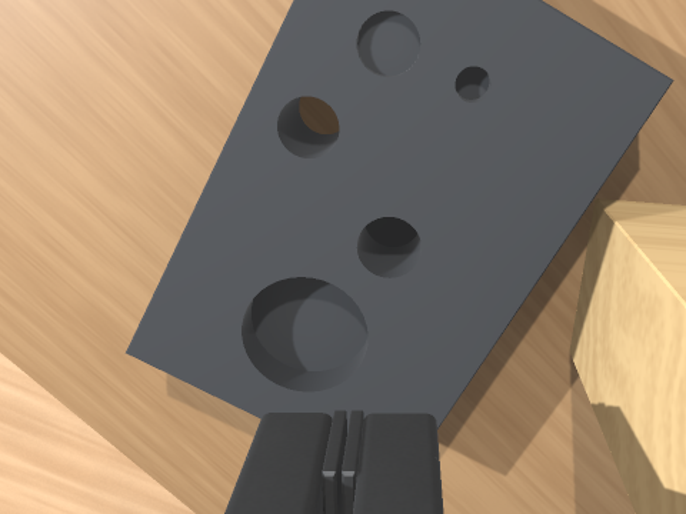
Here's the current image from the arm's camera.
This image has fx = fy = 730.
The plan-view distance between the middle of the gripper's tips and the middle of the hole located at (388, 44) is 3 inches.
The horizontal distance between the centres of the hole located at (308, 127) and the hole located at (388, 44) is 1 inch.
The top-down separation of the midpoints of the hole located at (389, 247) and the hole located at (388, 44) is 2 inches.
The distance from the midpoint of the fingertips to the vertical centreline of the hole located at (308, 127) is 2 inches.
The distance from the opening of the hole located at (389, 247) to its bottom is 1 inch.
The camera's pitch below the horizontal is 69°.
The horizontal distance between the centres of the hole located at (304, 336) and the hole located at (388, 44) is 3 inches.
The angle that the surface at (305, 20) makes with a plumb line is 90°.
